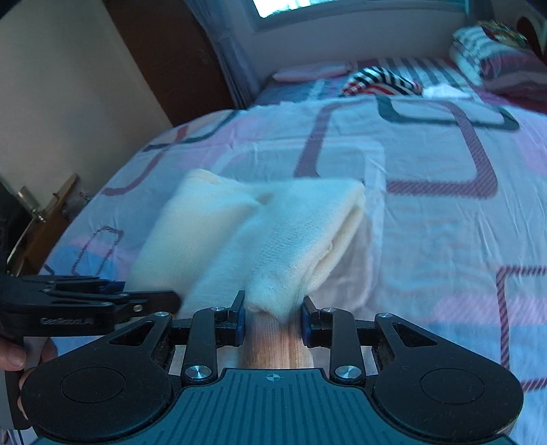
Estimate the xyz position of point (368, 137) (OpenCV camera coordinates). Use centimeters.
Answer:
(12.6, -13.2, 30.7)

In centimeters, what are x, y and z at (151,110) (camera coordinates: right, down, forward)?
(-123.0, -127.1, 213.2)

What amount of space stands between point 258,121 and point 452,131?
0.331 m

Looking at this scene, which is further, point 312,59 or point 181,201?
point 312,59

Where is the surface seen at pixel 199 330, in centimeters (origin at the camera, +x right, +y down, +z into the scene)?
(-2.4, 3.1, 7.8)

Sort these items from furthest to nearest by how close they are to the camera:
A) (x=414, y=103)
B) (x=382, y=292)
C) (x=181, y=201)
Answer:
(x=414, y=103), (x=181, y=201), (x=382, y=292)

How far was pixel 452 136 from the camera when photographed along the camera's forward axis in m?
0.257

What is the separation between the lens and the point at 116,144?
1.879 metres

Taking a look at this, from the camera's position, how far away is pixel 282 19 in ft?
4.356

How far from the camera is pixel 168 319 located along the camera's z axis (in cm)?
8.4

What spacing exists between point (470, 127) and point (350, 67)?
1398 millimetres

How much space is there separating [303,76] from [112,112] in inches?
66.97

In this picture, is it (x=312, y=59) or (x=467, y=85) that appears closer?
(x=467, y=85)

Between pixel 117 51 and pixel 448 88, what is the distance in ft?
8.672

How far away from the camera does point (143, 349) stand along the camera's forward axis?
6.1cm

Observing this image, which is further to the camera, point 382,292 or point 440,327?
point 382,292

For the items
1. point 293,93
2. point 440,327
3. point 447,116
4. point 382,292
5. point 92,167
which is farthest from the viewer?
point 92,167

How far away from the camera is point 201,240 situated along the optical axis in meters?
0.203

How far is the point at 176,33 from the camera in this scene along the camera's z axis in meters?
1.484

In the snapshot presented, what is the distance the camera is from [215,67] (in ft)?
5.573

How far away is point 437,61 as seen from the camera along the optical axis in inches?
43.61

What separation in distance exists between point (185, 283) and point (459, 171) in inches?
11.43

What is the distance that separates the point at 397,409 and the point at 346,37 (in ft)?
6.400
